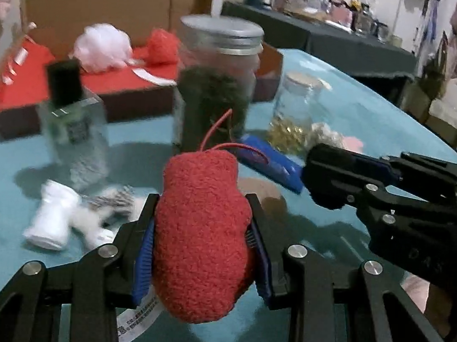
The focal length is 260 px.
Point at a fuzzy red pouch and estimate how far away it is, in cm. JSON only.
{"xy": [201, 237], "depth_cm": 8.3}
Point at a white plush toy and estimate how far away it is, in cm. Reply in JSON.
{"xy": [65, 220], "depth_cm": 14.5}
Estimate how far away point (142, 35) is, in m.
0.478
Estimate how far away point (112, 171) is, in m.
0.215
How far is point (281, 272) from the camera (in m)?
0.068
